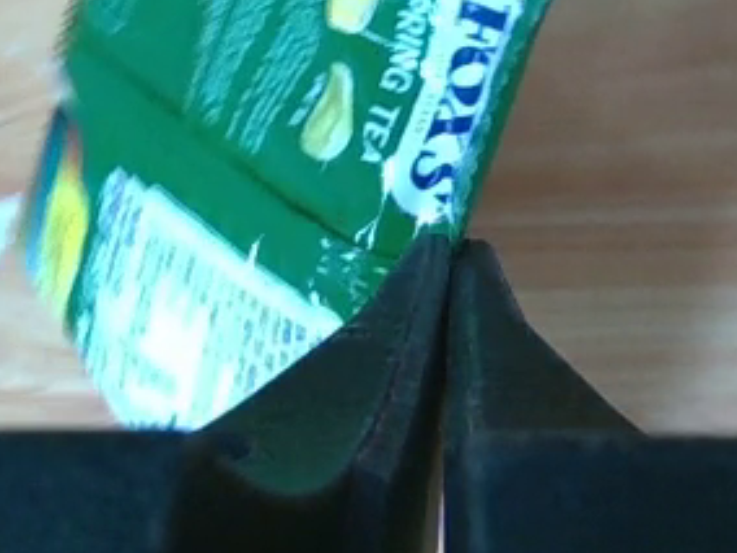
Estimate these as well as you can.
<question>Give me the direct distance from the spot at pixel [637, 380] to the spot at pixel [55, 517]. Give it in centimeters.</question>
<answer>roughly 19.4 cm</answer>
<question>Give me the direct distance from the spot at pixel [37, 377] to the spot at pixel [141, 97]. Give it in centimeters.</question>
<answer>roughly 11.7 cm</answer>
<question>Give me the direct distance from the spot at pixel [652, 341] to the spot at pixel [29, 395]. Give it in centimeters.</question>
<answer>roughly 17.8 cm</answer>
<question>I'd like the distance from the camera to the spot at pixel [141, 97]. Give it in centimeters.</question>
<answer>roughly 21.1 cm</answer>
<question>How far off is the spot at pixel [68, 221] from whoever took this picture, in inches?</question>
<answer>roughly 9.1 in</answer>
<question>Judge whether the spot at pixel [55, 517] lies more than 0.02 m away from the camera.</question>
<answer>yes</answer>
